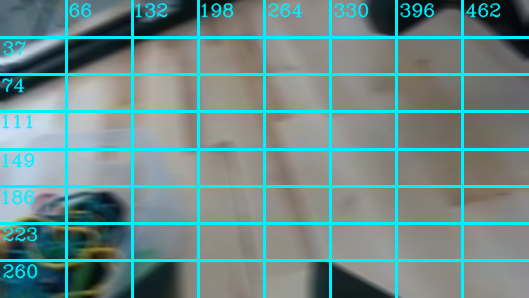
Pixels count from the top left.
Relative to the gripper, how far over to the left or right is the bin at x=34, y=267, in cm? Close to 13.1 centimetres left.
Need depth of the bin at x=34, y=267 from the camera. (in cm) I'd estimate 29.3 centimetres.
